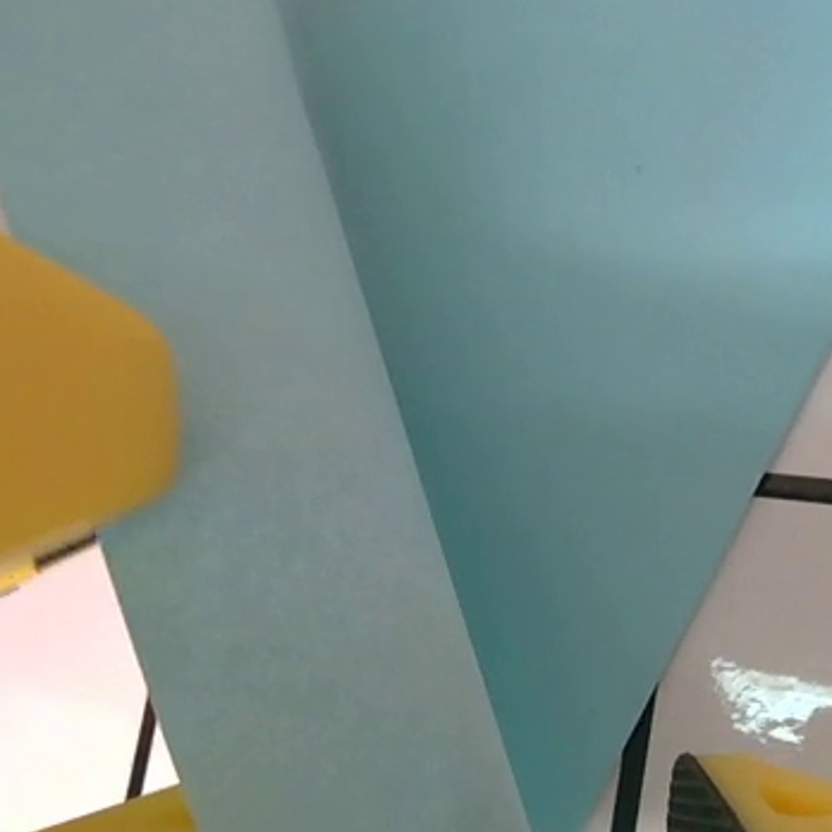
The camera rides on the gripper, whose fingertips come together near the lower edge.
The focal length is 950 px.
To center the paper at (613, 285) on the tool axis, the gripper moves 0.02 m right and 0.03 m up.
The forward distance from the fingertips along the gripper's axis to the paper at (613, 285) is 0.09 m.
